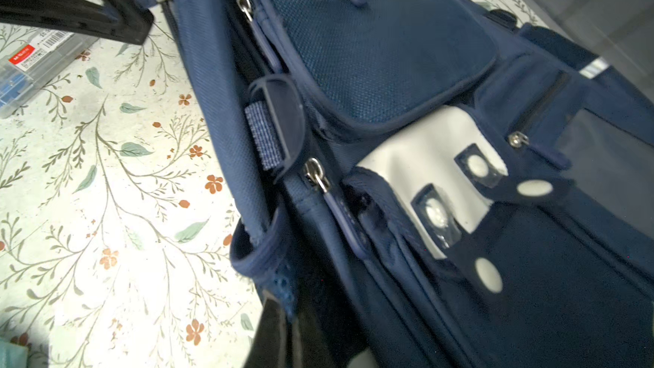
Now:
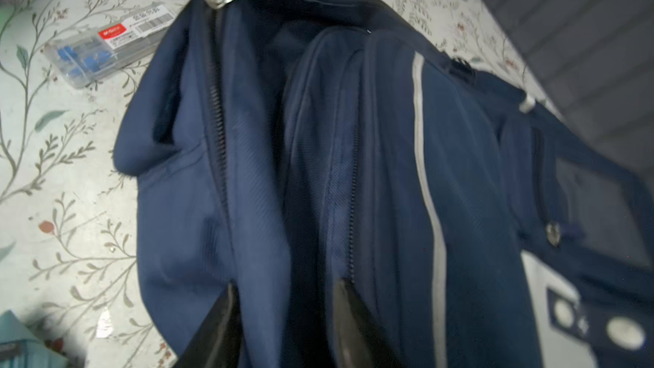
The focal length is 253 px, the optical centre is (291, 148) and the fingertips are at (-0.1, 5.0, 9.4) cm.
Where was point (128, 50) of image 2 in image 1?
[42, 68]
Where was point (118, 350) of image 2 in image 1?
[75, 332]
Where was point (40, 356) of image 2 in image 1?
out of view
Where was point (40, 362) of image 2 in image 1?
out of view
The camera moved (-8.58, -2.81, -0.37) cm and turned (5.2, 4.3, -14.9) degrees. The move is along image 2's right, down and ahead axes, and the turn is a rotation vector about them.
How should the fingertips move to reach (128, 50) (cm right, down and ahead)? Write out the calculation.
Same point in image 1: (42, 68)
Lens distortion: small
Corrected for the turn = (42, 68) rotated by (-5.2, -4.3, 14.9) degrees = (40, 22)
Parallax in x = 40 − 128 = -88 px
Pixels from centre = 40 − 291 = -251 px
Depth = (focal length × move right − pixels from centre × move ahead) ÷ parallax = (253 × (-8.58) − (-251) × (-0.37)) ÷ (-88) = (-2170.74 − 92.87) ÷ (-88) = -2263.61 ÷ (-88) = 25.7 cm
Right of the camera ≈ -16.5 cm
Down from the camera ≈ -9.3 cm
From the fingertips = (right, down, depth) − fingertips = (-16.5, -9.3, 25.7) − (-0.1, 5.0, 9.4) = (-16.4, -14.3, 16.3) cm
If I closed now, would that point be between the fingertips? no
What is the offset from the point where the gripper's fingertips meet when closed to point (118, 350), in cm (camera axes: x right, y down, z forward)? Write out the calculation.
Same point in image 1: (75, 332)
Lens distortion: small
Corrected for the turn = (75, 332) rotated by (-5.2, -4.3, 14.9) degrees = (-28, 311)
Parallax in x = -28 − 118 = -146 px
Pixels from centre = -28 − 291 = -319 px
Depth = (focal length × move right − pixels from centre × move ahead) ÷ parallax = (253 × (-8.58) − (-319) × (-0.37)) ÷ (-146) = (-2170.74 − 118.03) ÷ (-146) = -2288.77 ÷ (-146) = 15.7 cm
Right of the camera ≈ -10.7 cm
Down from the camera ≈ 11.8 cm
From the fingertips = (right, down, depth) − fingertips = (-10.7, 11.8, 15.7) − (-0.1, 5.0, 9.4) = (-10.6, 6.8, 6.3) cm
If I closed now, would that point be between the fingertips? no
